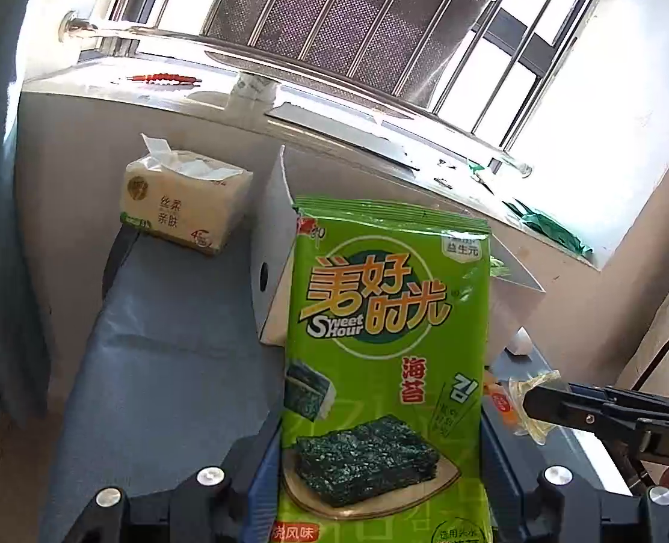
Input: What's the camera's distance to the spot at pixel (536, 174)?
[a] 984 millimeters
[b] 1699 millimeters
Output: [a]
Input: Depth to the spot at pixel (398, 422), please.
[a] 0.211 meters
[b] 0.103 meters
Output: [b]
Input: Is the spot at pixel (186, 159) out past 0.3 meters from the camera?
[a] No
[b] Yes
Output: [b]
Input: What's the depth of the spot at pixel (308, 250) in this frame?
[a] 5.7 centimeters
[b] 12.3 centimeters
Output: [b]
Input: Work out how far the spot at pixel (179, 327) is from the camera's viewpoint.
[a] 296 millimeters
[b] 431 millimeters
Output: [a]
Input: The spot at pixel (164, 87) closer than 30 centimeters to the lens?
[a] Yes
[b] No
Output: [b]
